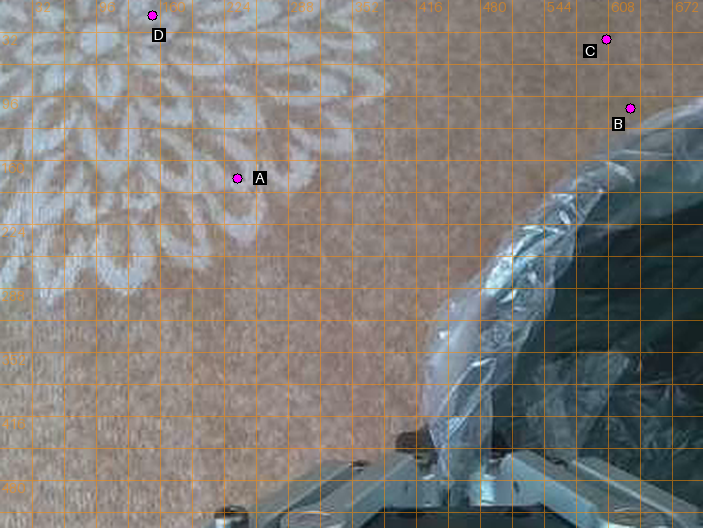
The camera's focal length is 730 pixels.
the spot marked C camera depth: 0.58 meters
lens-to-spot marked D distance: 0.60 meters
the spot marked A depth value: 0.53 meters
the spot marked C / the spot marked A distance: 0.32 meters
